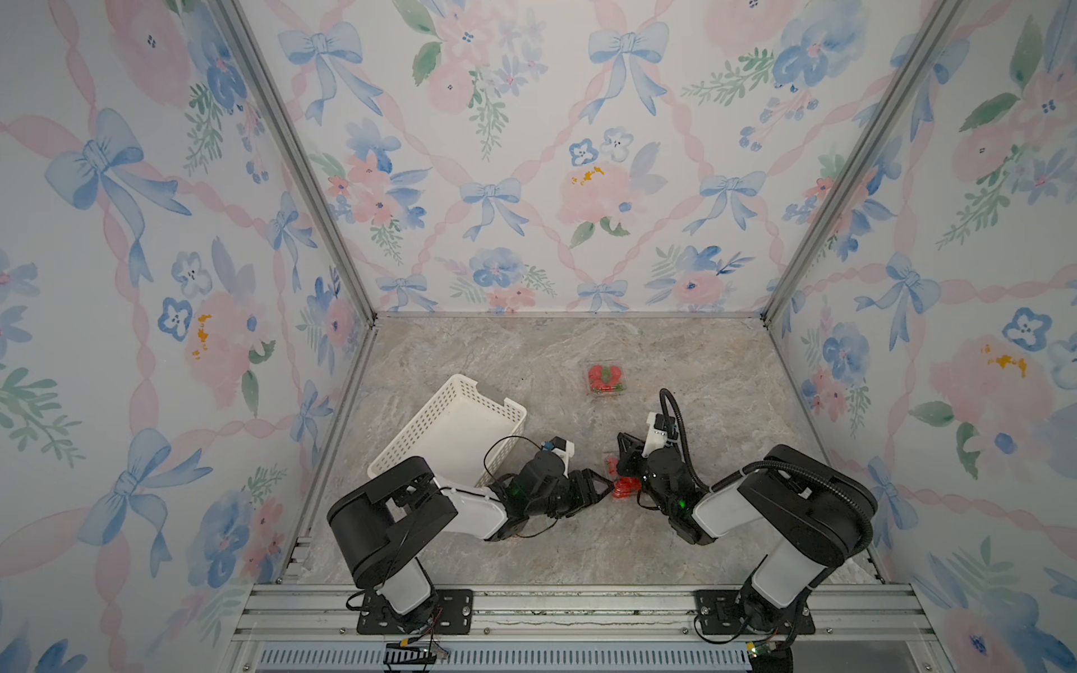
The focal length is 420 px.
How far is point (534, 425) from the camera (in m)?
1.01
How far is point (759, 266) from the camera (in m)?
1.14
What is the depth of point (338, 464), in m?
0.96
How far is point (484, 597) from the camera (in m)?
0.79
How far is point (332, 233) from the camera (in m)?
1.03
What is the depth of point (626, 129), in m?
0.88
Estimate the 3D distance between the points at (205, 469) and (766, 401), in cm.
116.4
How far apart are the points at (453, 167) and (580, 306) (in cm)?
51.8
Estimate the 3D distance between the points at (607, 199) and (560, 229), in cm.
13.3
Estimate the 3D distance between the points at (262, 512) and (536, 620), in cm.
55.8
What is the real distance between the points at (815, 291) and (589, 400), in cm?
64.8
